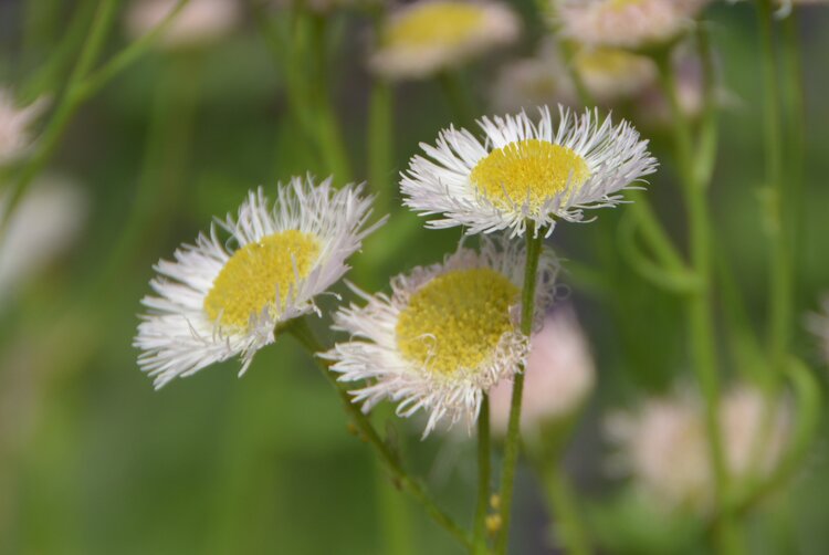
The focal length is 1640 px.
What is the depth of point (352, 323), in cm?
13.3
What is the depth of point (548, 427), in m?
0.200
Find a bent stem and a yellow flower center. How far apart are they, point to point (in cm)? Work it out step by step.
Bent stem: at (375, 439), depth ≈ 13.2 cm
Yellow flower center: at (457, 320), depth ≈ 13.5 cm
Difference in the image plane ≈ 1.2 cm
Depth difference = 13.5 − 13.2 = 0.3 cm
Distance = √(difference in the image plane² + depth difference²) = √(1.2² + 0.3²) = 1.2 cm
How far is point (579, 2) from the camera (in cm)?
18.7
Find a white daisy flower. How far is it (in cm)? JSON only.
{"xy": [526, 173], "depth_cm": 12.9}
